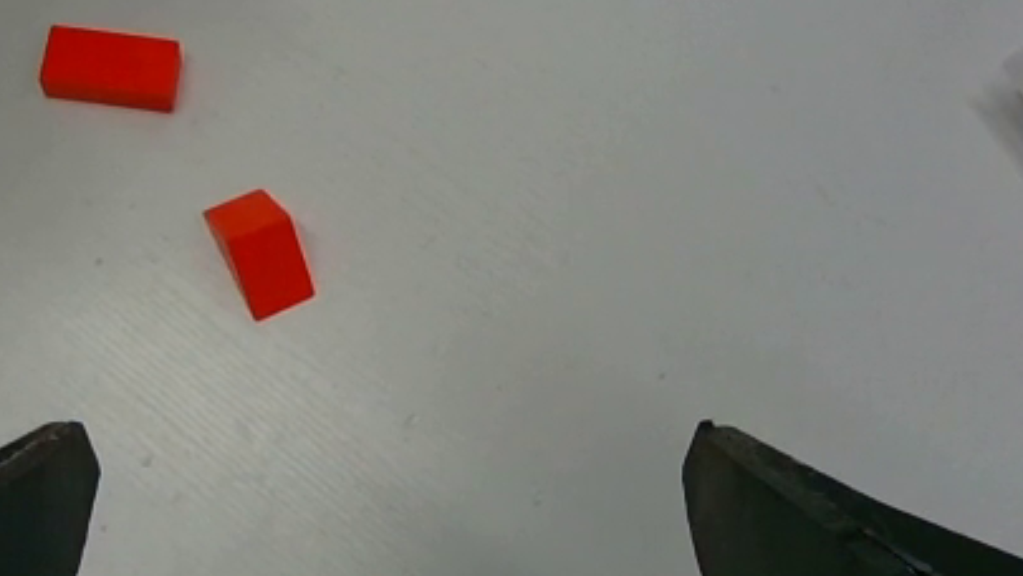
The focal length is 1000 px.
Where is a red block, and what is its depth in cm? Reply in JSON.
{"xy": [253, 228], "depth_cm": 35.3}
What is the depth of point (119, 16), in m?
0.398
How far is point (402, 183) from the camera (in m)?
0.389
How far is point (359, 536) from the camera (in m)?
0.346
